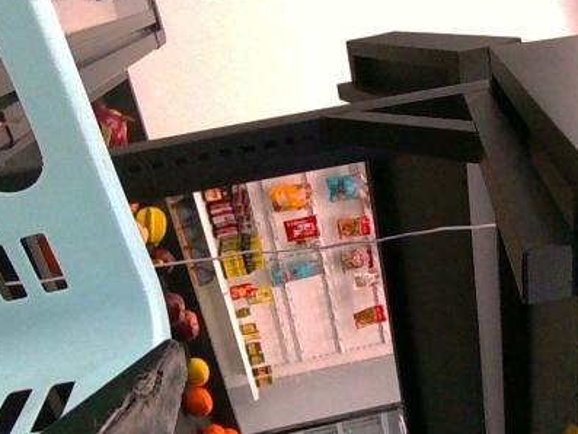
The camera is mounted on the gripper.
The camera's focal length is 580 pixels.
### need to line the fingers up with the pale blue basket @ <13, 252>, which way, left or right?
Left

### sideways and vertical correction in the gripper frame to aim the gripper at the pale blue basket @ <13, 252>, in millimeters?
Left 145 millimeters / down 47 millimeters

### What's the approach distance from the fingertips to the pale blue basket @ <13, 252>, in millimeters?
115 millimeters

